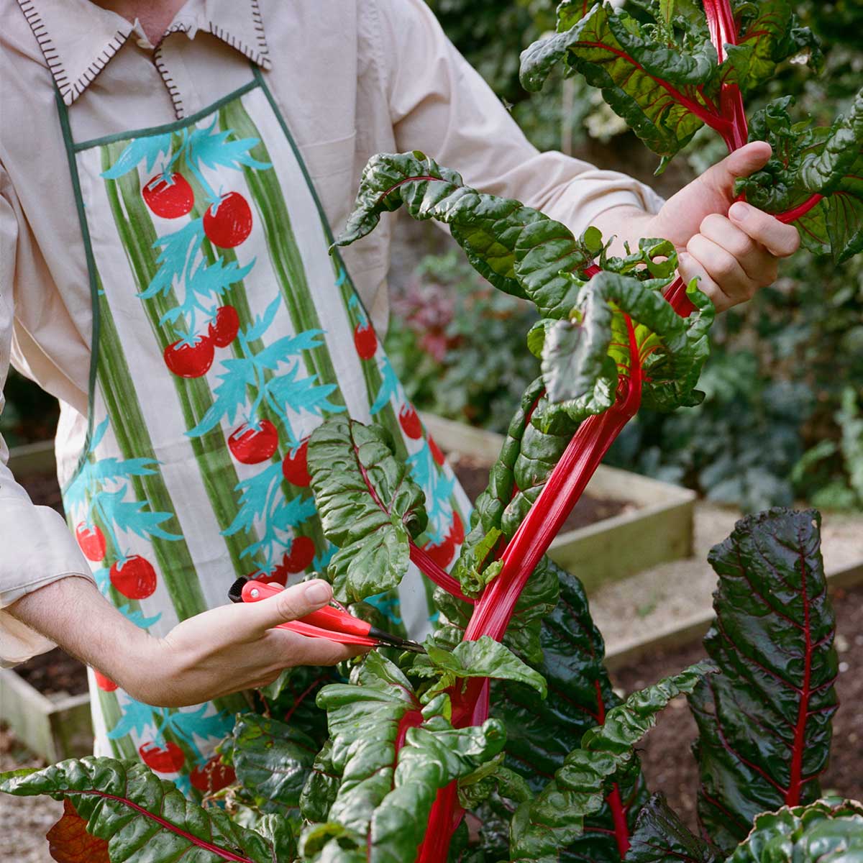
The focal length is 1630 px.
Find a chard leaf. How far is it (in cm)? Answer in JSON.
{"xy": [764, 674], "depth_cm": 133.0}
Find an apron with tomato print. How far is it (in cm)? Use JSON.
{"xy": [220, 395], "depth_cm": 144.7}
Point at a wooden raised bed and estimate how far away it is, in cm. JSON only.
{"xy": [604, 536], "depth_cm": 316.3}
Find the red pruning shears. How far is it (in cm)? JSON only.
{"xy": [324, 621], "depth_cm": 120.6}
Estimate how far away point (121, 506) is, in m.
1.453
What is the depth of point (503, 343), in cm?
397.5
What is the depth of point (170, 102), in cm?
142.2
